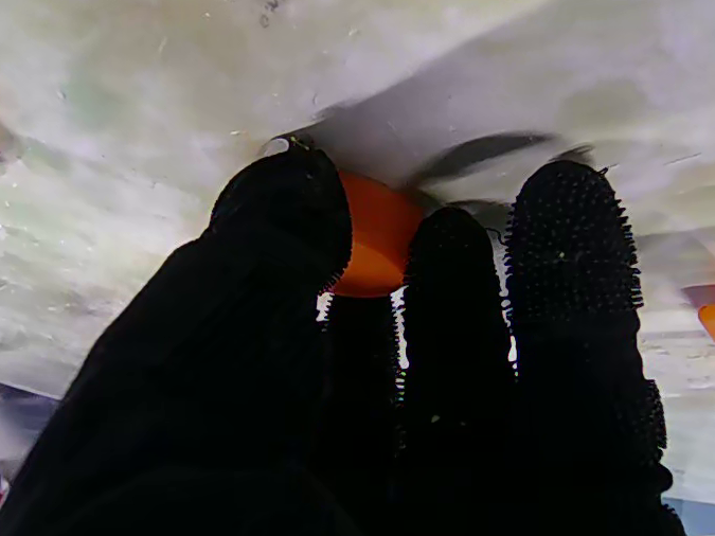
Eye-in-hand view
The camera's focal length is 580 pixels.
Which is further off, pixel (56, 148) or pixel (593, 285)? pixel (56, 148)
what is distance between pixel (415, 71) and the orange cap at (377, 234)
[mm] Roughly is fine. roughly 46 millimetres
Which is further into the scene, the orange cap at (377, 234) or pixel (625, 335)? the orange cap at (377, 234)
